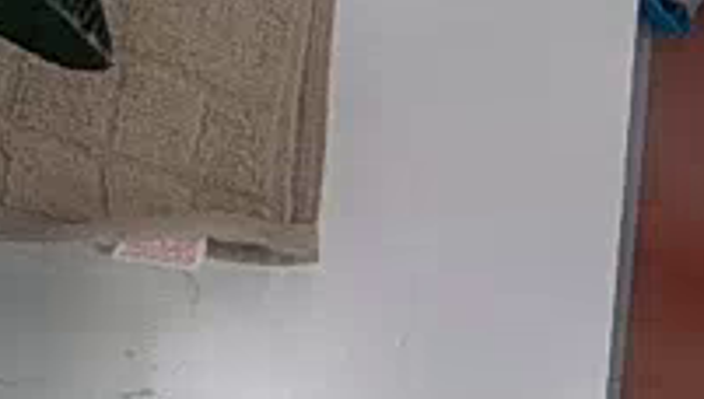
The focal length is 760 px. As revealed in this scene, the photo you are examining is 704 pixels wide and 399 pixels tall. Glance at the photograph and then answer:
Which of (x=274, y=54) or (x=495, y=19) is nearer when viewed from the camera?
(x=274, y=54)

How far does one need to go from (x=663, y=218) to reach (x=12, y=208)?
2.107 metres

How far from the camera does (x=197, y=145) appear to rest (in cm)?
24.9

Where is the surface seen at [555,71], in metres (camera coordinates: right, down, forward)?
(0.105, -0.066, 0.389)

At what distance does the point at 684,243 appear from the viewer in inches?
85.36

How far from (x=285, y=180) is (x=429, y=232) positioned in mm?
89

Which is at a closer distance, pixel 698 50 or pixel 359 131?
pixel 359 131

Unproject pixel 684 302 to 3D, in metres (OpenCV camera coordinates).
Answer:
(0.987, 0.306, 2.169)

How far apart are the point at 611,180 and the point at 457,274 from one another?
132 mm

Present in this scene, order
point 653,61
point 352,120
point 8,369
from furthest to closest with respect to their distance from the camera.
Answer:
point 653,61, point 352,120, point 8,369

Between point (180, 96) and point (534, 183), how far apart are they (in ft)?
0.643

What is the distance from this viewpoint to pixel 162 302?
252 mm

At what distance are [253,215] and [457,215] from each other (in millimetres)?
119

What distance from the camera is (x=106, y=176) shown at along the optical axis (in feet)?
0.759

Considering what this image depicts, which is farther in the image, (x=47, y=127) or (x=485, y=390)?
(x=485, y=390)

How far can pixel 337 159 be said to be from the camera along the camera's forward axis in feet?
0.985

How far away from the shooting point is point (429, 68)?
334mm

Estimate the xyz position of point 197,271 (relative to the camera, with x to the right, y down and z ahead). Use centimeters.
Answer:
(-5.2, 2.5, 26.1)

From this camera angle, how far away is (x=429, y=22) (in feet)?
1.099

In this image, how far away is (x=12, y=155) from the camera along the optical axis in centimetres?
21.5

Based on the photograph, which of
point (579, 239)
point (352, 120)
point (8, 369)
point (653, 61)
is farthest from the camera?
point (653, 61)

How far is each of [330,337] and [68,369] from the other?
0.099 meters

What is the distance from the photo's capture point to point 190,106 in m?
0.248
